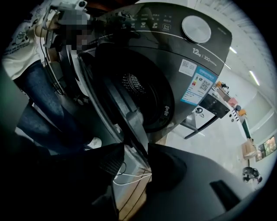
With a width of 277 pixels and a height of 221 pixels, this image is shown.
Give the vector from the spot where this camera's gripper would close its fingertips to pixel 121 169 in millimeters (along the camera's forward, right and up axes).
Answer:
(351, -131, -453)

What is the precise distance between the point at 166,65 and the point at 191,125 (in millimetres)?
988

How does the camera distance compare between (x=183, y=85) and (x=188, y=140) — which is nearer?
(x=183, y=85)

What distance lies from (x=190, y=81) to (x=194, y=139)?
4.647ft

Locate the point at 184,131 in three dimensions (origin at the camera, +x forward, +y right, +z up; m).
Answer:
(1.074, 0.913, -0.379)

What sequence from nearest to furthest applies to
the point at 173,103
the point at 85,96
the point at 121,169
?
the point at 173,103
the point at 121,169
the point at 85,96

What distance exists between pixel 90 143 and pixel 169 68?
2.490ft

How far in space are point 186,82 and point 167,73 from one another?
0.06 meters

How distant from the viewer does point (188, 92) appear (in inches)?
6.02

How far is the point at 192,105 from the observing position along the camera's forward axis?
0.17 meters

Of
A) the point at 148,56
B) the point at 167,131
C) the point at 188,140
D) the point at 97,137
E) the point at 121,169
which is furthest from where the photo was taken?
the point at 188,140

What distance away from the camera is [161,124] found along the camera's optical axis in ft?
1.02

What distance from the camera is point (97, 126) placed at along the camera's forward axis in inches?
27.39

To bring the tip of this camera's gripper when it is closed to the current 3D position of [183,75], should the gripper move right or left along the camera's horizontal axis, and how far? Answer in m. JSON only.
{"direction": "right", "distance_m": 0.122}

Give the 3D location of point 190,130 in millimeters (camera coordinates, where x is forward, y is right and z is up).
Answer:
(1088, 1075, -381)

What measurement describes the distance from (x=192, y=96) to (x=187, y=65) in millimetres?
88

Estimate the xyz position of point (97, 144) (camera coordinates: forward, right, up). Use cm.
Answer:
(53.7, -38.7, -31.6)

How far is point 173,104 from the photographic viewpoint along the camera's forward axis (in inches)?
8.09

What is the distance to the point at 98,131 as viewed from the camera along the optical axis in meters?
0.66

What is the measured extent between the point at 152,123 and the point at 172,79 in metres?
0.24

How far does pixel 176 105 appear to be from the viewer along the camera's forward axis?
0.20 m

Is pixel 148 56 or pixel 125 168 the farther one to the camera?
pixel 125 168

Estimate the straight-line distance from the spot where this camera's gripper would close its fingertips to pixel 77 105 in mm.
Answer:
1225

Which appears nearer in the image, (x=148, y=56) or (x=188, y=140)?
(x=148, y=56)

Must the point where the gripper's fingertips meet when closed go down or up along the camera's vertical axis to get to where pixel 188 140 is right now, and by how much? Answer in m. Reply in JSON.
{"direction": "down", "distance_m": 0.468}

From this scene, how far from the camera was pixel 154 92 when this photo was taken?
213 millimetres

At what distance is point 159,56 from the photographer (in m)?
0.12
